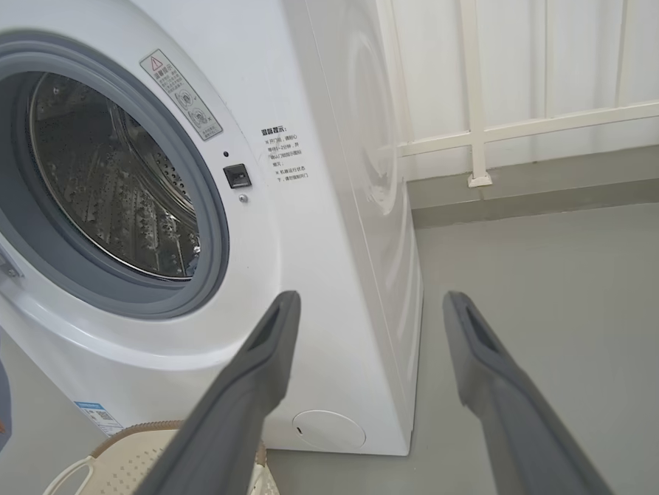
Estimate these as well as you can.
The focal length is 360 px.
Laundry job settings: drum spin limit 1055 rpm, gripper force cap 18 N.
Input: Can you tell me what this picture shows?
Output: A two-fingered gripper reaches toward the floor beside a white front-loading washing machine with its drum open to view.
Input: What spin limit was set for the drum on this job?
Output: The drum spin limit is 1055 rpm.
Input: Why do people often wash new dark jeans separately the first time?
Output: The dye can run.
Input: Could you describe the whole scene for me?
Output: A white front-loading washing machine stands on a smooth grey floor, with its metal drum visible through the round opening. A pale basket with small holes sits in front of it, and a white railing runs along a low ledge behind. Two dark grey gripper fingers reach in from the bottom.
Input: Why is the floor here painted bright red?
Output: It isn't red; it's grey.
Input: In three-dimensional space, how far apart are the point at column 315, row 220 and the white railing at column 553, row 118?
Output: 912 millimeters.
